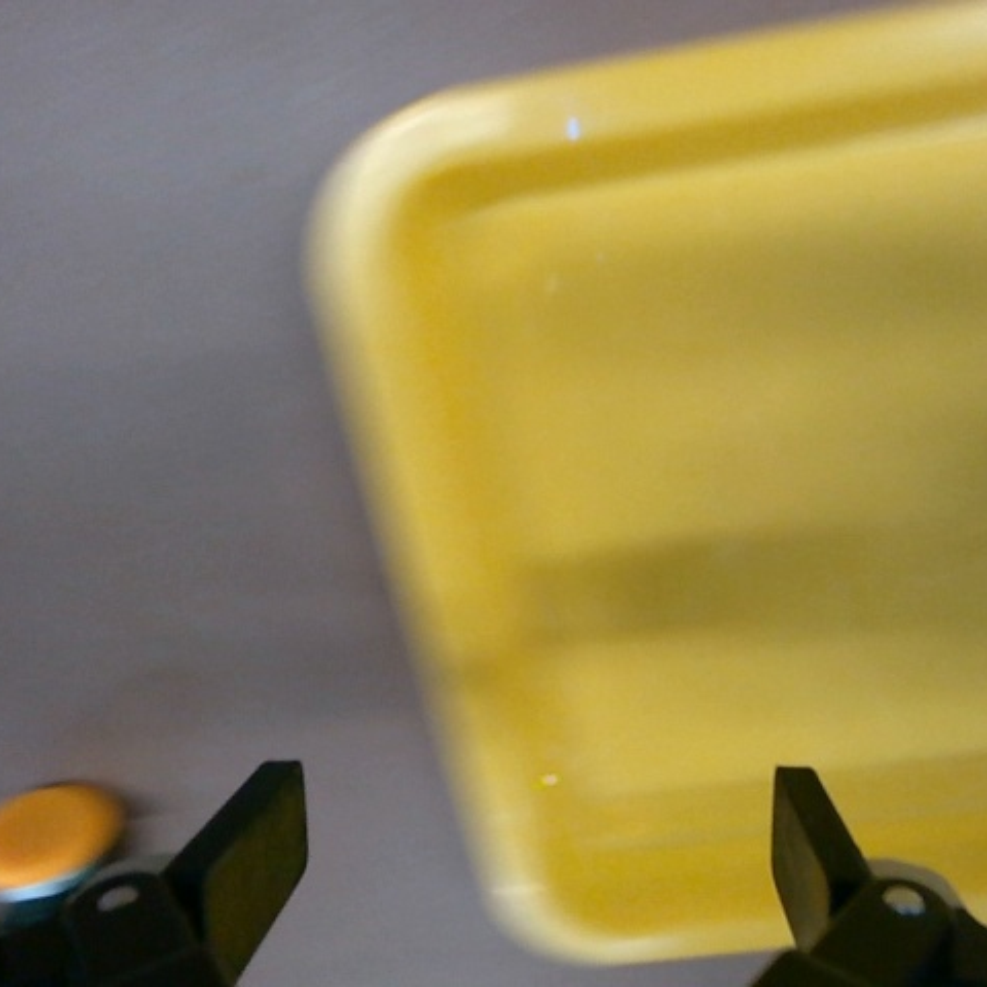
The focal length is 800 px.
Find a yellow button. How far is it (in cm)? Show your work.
Pixel: (46, 833)
Endpoints: (25, 793), (44, 882)
Apparent size = √((44 - 25)² + (882 - 793)²) = 91 px
True size ≈ 3.1 cm
Distance = focal length · true size / apparent size = 800 · 3.1 / 91 = 27.3 cm
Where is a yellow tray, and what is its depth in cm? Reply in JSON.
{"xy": [722, 340], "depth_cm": 21.1}
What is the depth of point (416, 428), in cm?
20.5
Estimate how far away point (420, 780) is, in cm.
26.9
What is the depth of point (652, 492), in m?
0.228
